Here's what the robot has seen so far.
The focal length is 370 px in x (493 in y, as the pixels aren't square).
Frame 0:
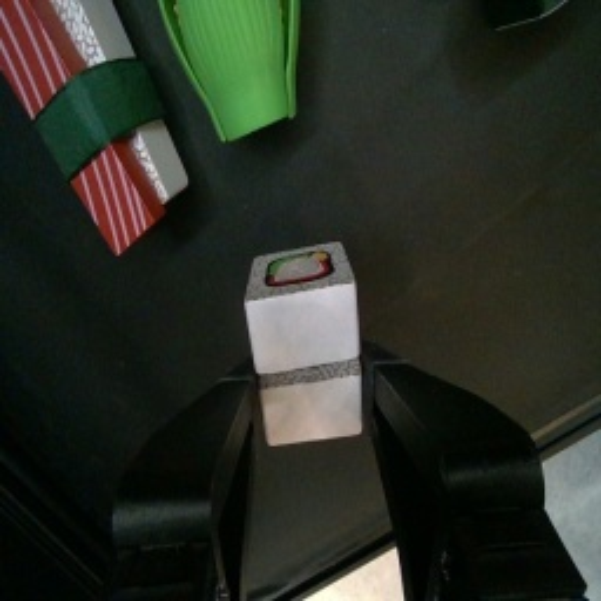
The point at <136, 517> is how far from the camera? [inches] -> 2.7 inches
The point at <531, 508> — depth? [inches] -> 2.8 inches
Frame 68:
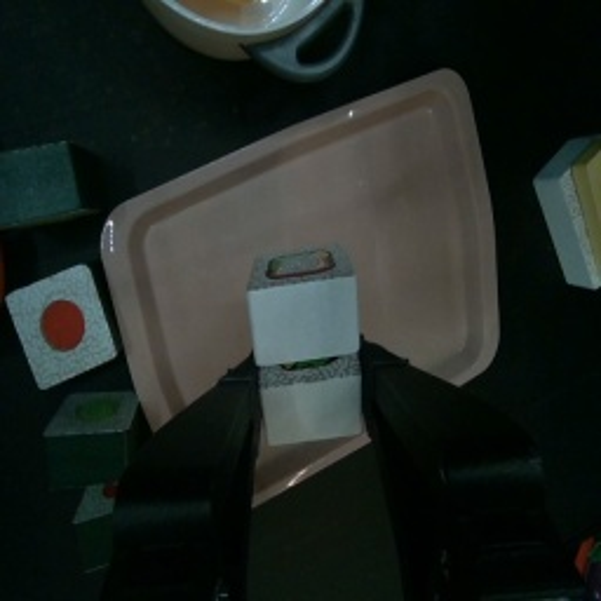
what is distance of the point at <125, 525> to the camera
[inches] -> 2.7 inches
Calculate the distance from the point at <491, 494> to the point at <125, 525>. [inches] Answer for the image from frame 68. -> 2.8 inches
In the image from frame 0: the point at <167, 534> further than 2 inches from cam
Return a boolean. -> true
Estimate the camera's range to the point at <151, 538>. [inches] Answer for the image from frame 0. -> 2.7 inches
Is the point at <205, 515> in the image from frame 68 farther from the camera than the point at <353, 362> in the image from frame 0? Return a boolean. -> false
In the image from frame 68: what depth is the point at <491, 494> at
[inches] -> 2.8 inches
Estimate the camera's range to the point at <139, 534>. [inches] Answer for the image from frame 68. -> 2.7 inches
